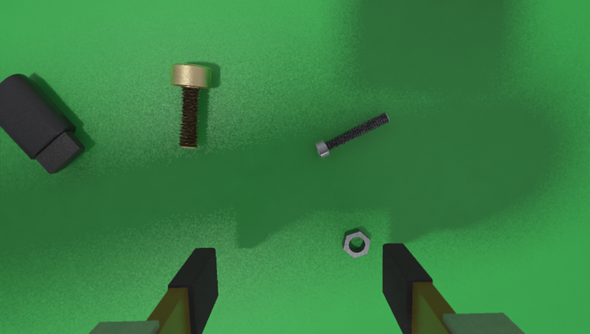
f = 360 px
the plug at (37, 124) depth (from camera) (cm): 17.4
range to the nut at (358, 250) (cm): 19.5
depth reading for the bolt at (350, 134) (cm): 18.2
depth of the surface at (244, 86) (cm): 18.6
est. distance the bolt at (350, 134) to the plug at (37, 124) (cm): 15.1
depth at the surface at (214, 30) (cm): 18.2
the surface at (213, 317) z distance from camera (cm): 20.3
